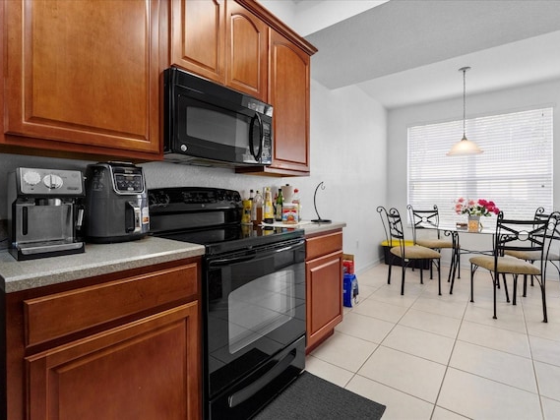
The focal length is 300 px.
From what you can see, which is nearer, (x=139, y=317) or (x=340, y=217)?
(x=139, y=317)

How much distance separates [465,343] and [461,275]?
7.84 feet

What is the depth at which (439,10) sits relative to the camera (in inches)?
83.1

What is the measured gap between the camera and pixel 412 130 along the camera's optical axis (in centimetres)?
537

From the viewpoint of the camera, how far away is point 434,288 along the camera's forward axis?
12.2 feet

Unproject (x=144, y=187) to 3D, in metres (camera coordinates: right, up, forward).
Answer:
(-0.64, 0.11, 1.40)

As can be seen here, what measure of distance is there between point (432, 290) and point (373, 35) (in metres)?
2.85

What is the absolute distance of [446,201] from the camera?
16.7ft

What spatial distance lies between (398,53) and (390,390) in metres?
2.67

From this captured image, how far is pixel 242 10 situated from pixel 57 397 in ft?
6.95

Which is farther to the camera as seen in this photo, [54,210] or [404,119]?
[404,119]

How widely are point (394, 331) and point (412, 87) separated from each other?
3531 millimetres

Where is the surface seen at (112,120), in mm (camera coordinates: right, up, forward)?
(-736, 394, 1301)

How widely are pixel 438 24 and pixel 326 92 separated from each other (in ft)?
4.75

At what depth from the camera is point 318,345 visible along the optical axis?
228cm

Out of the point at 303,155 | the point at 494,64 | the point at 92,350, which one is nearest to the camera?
the point at 92,350

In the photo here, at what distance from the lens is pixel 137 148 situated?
1.39 meters

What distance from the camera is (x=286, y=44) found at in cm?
227

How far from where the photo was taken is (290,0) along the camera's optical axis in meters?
2.54

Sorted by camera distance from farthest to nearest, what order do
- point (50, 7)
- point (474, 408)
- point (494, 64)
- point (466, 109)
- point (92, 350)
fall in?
point (466, 109)
point (494, 64)
point (474, 408)
point (50, 7)
point (92, 350)

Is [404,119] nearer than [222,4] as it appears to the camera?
No

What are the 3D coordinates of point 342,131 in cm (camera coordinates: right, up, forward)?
(81, 103, 396)

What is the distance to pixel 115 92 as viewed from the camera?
1306mm
